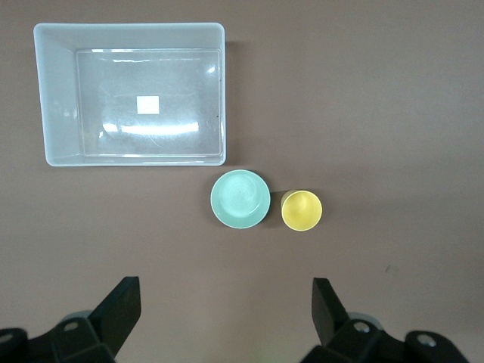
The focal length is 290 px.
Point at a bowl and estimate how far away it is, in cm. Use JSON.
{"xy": [240, 200], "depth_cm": 63.0}
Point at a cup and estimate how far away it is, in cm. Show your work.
Pixel: (302, 210)
Edge pixels: (300, 191), (303, 231)
Span in pixels = √((303 - 300)² + (231 - 191)²) = 40 px
Physical span ≈ 7.9 cm
Distance from the camera = focal length × physical span / span in pixels = 290 × 7.9 / 40 = 57.3 cm
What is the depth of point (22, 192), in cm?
62.0
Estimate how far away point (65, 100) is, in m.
0.565
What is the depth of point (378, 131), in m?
0.614
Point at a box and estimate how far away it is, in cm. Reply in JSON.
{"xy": [57, 113], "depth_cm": 54.5}
